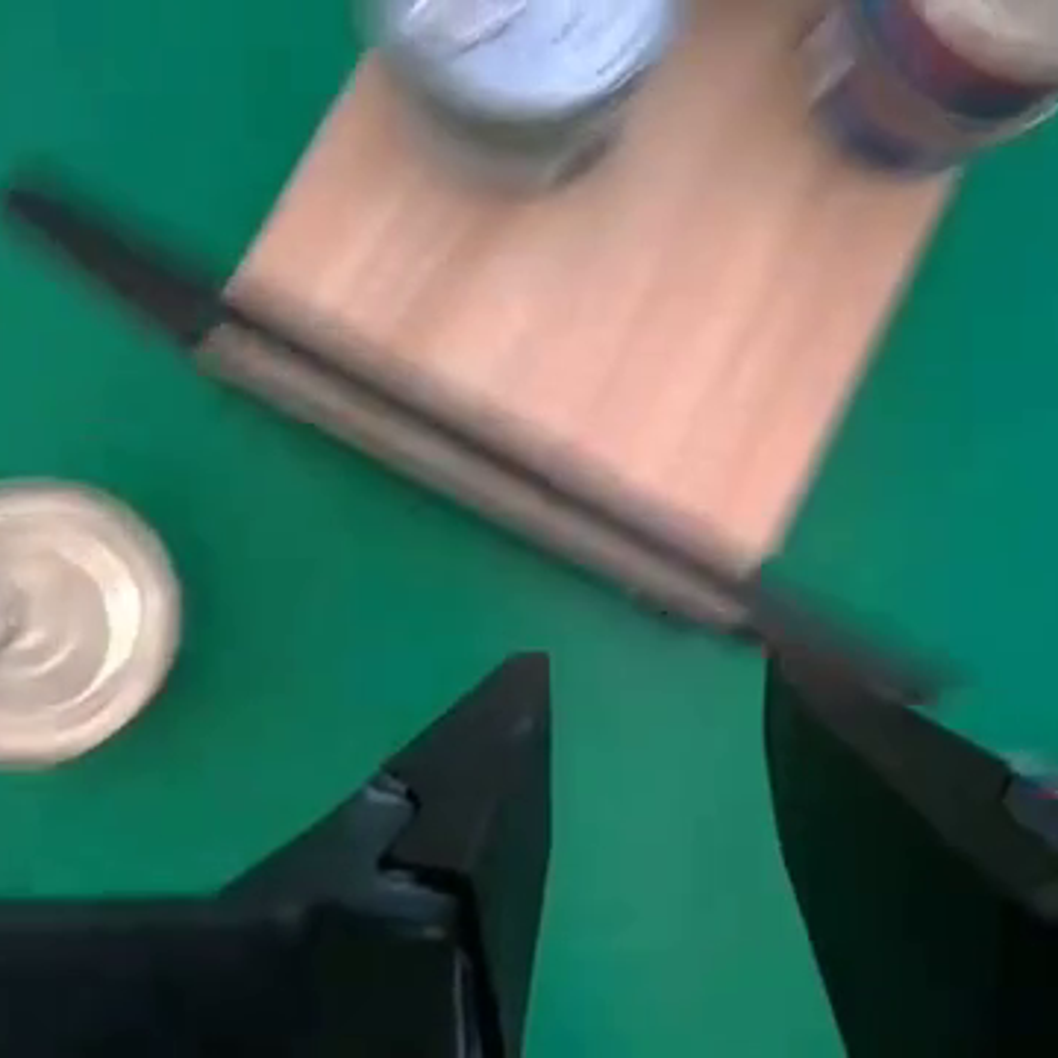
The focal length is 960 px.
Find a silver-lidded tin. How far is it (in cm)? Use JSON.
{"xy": [22, 636], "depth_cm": 29.6}
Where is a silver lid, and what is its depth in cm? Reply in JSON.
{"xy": [1047, 42], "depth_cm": 25.9}
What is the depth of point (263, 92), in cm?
35.4
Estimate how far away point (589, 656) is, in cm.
36.8
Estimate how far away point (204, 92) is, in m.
0.351
